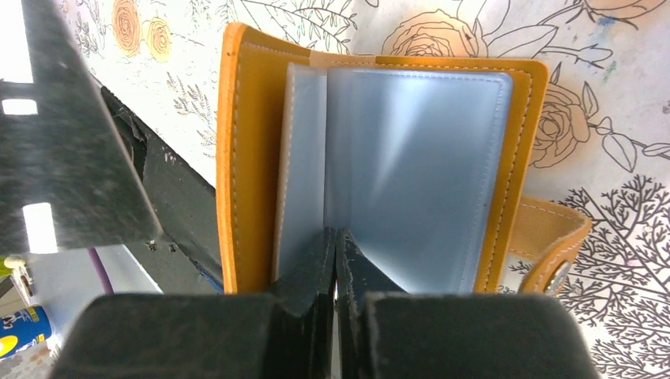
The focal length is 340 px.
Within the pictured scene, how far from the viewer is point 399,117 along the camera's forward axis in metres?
0.115

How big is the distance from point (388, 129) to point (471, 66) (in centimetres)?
3.4

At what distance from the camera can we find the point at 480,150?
4.11 inches

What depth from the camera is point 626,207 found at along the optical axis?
9.8 cm

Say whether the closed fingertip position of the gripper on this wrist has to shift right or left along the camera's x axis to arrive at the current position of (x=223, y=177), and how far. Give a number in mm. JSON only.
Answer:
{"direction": "left", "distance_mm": 26}

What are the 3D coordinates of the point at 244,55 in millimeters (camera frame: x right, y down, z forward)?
(-21, -31, 78)

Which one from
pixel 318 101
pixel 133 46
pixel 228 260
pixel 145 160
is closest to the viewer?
pixel 228 260

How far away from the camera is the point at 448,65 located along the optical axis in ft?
0.380

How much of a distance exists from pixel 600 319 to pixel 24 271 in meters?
0.765

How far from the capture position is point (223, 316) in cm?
3.2

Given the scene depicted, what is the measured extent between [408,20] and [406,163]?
5.2 cm

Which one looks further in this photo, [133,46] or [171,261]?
[171,261]

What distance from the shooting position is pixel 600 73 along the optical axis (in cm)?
9.4

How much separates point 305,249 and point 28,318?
65.8cm

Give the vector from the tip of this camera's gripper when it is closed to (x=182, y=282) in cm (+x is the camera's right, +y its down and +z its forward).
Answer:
(-11.5, 4.8, 10.4)

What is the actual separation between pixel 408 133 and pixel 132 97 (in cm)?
22.1

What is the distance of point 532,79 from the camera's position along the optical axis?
99mm

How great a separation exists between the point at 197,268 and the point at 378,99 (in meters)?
0.184

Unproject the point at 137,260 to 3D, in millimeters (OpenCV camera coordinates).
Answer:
(-172, 58, 290)

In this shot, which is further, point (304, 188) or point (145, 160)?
point (145, 160)

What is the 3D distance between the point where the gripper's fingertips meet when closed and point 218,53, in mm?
117

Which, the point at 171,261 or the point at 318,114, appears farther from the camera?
the point at 171,261

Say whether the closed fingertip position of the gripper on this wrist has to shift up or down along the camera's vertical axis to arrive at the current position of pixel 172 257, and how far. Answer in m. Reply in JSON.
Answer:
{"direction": "down", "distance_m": 0.029}

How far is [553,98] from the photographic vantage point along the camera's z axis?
4.01 inches

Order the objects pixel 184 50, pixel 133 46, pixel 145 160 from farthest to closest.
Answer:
pixel 145 160 > pixel 133 46 > pixel 184 50

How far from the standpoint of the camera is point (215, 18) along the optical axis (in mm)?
177

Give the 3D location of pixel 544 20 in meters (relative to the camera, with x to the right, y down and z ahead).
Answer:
(0.060, -0.051, 0.099)
